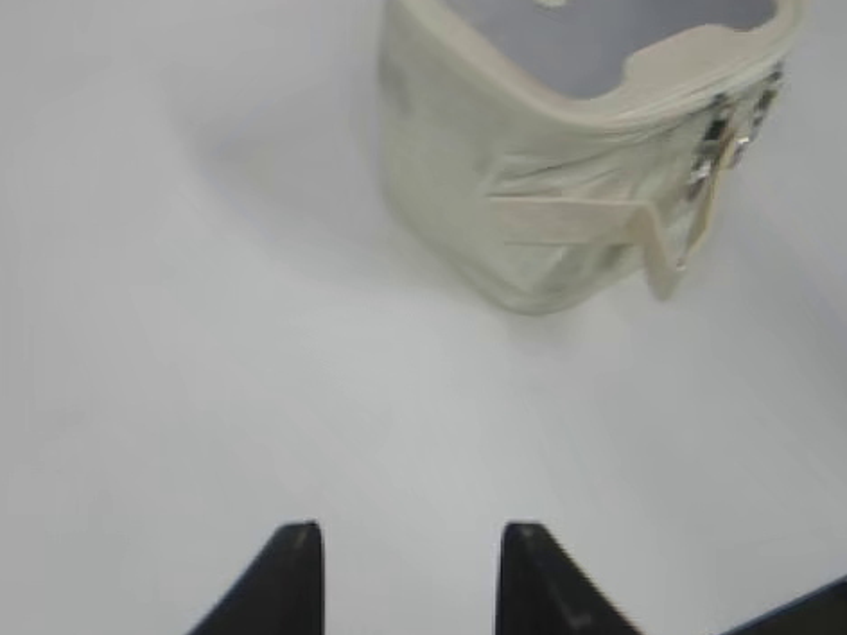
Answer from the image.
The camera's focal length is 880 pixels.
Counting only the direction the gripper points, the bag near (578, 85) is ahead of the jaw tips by 28.0 centimeters.
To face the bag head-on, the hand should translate 7.3 centimeters right and 4.4 centimeters up.
